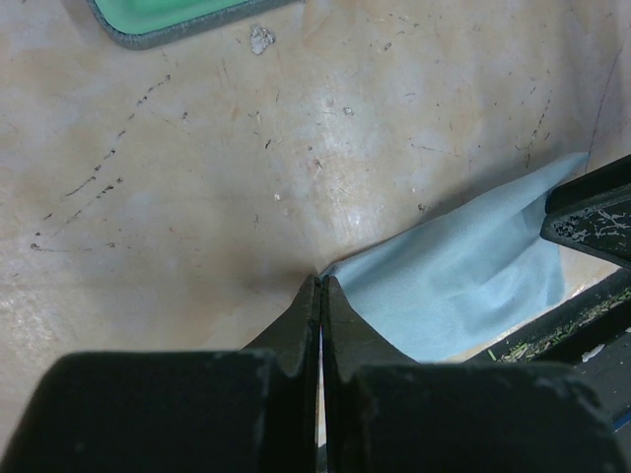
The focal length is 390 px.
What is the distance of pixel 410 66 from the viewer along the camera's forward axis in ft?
0.487

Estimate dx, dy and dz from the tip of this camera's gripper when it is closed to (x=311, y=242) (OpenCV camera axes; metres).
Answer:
(-0.005, -0.017, 0.000)

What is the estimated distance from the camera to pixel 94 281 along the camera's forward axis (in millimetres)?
126

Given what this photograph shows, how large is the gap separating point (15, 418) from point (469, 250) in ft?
0.591

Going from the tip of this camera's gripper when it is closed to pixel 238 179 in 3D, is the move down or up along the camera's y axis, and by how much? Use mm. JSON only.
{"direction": "up", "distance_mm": 39}

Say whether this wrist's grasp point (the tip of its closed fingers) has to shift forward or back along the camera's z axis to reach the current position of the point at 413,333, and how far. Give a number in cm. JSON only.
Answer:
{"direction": "forward", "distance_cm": 2.5}

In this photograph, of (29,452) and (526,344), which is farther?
(526,344)

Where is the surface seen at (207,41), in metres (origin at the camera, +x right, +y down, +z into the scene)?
(-0.036, -0.063, 0.122)

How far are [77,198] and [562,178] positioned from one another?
7.77 inches

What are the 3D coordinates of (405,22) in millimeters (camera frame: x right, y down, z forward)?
(32, -81, 144)

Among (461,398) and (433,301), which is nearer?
(461,398)

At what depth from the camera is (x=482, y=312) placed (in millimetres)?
184

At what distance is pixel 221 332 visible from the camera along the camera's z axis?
14.5 cm

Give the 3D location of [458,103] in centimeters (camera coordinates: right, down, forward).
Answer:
(5.8, -5.5, 15.9)

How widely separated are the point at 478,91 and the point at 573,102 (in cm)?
5.7

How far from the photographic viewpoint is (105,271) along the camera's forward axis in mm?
126

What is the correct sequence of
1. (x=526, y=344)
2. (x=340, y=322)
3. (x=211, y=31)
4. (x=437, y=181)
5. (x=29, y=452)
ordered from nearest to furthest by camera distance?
(x=29, y=452)
(x=340, y=322)
(x=211, y=31)
(x=437, y=181)
(x=526, y=344)

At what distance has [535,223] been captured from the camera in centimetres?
18.1

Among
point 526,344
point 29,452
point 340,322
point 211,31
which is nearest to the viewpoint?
point 29,452

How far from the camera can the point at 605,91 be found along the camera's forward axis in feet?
0.612

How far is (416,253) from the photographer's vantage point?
0.160m

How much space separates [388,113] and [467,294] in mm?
89

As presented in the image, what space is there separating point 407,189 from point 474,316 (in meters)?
0.073

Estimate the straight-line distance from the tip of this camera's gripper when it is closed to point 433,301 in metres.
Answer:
0.054

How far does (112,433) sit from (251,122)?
0.116 metres

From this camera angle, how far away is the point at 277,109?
5.29 inches

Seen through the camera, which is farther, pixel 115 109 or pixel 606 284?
pixel 606 284
